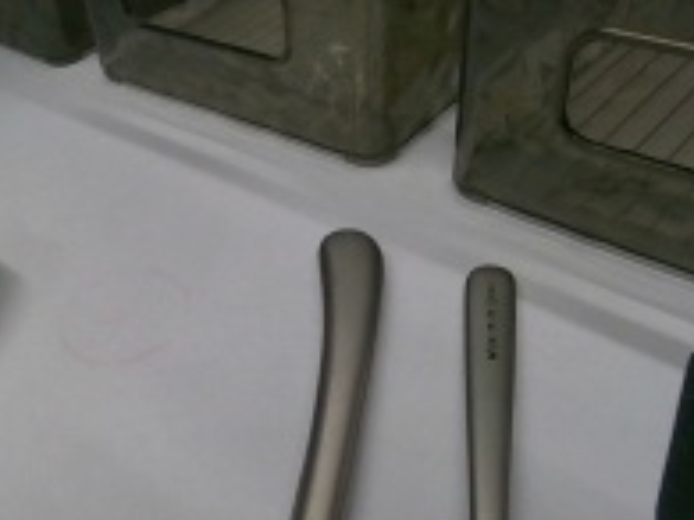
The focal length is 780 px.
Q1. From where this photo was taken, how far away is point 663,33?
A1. 192 mm

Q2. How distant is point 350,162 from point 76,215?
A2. 97 mm

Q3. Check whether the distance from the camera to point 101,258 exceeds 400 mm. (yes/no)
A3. No

